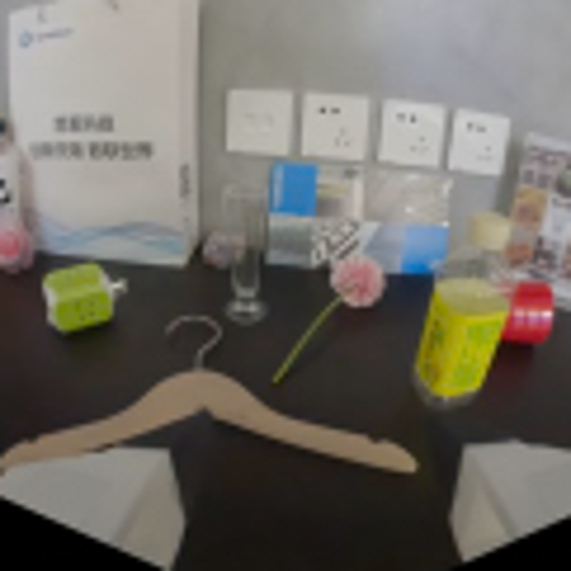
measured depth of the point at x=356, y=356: 40.1 cm
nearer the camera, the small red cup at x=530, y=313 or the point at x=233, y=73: The small red cup at x=530, y=313
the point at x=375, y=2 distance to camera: 41.7 cm
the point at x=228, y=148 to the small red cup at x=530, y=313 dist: 42.4 cm
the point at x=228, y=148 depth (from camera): 52.5 cm
